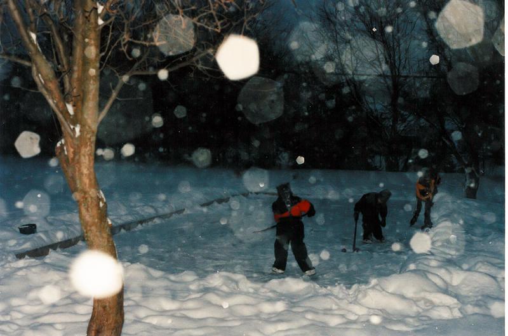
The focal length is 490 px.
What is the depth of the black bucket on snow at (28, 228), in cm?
997.7
